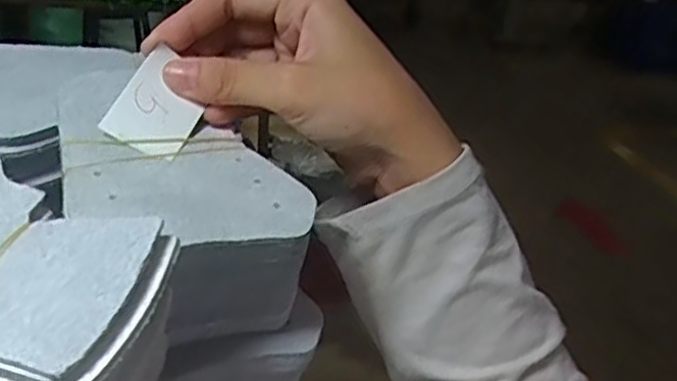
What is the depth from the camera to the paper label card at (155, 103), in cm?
28.9
